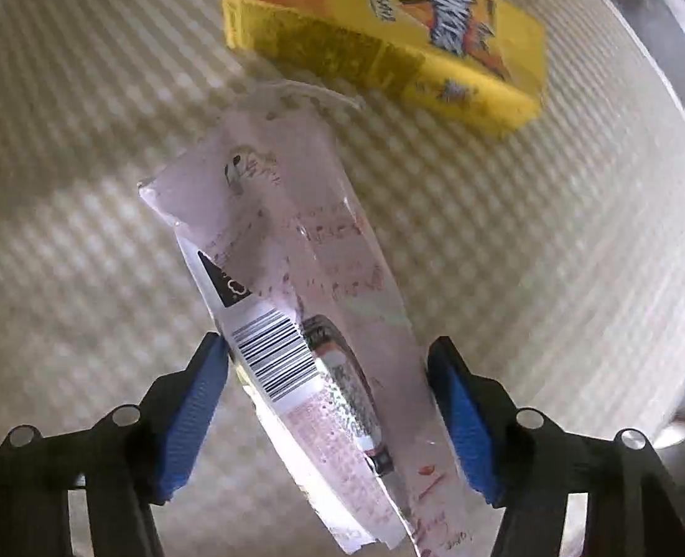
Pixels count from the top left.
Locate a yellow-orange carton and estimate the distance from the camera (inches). (388, 28), 4.4 in
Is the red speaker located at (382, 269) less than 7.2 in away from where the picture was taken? I can't find the red speaker in this picture.
